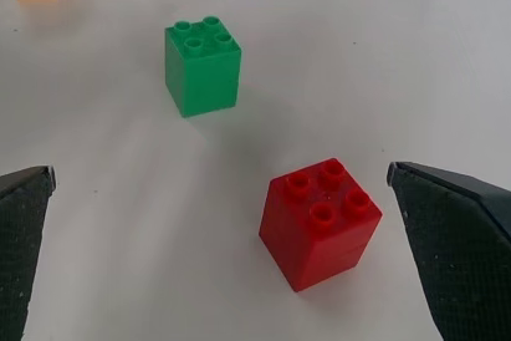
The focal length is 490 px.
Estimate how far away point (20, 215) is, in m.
0.08
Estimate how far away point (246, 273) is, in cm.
20.2
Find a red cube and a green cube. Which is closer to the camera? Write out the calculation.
Red cube: at (321, 219), depth ≈ 17.7 cm
Green cube: at (202, 54), depth ≈ 24.5 cm
Depths: 17.7 < 24.5
Closer to the camera: red cube
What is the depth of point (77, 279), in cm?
19.8
